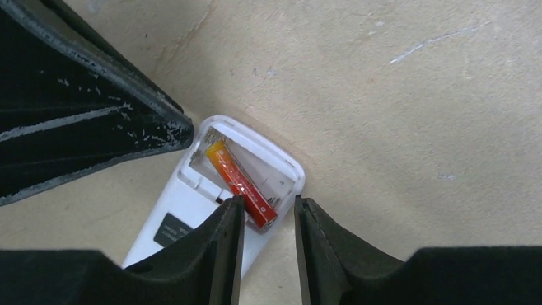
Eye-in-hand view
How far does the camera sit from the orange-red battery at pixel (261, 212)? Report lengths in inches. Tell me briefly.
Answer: Close to 6.1 inches.
